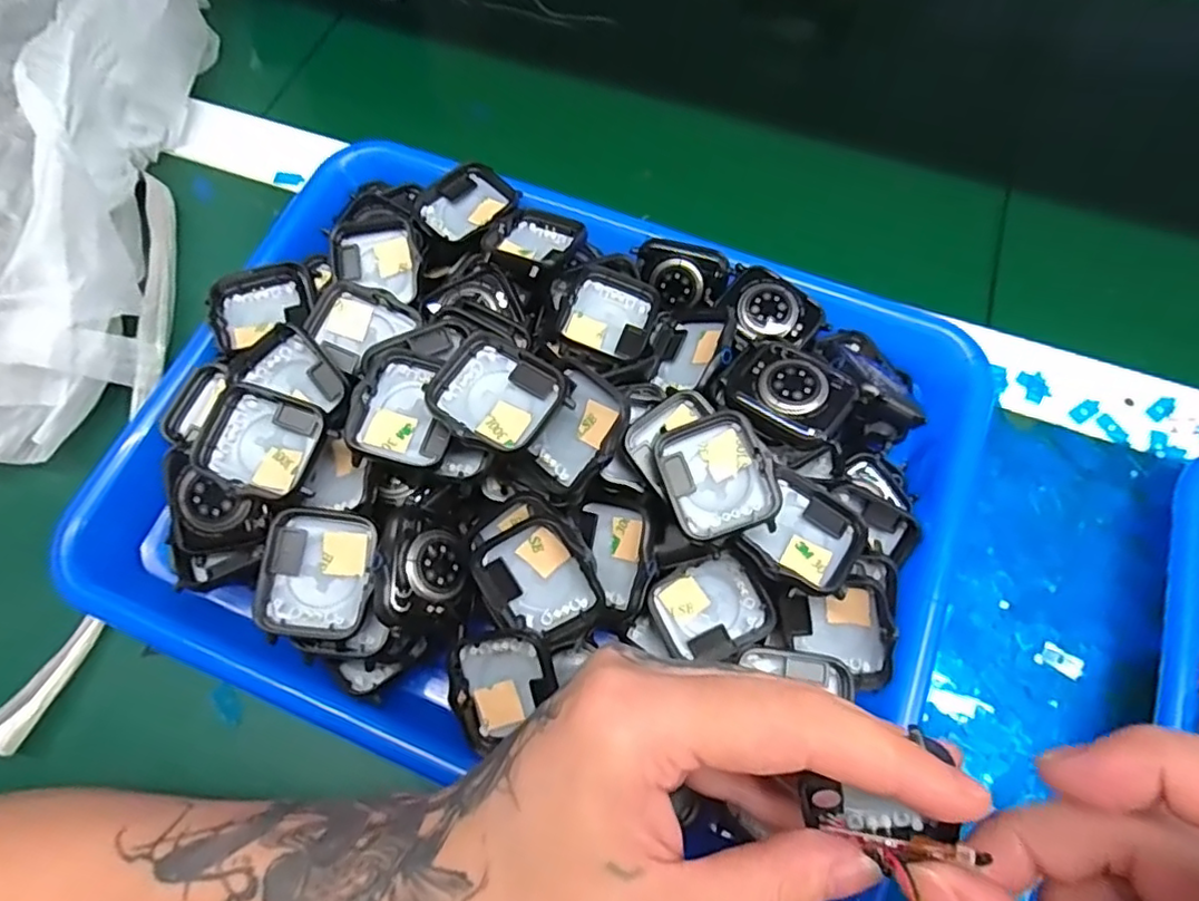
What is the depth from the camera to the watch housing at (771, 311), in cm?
28.1
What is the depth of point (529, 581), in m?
0.228
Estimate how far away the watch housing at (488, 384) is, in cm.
23.1
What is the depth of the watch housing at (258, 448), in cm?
23.6
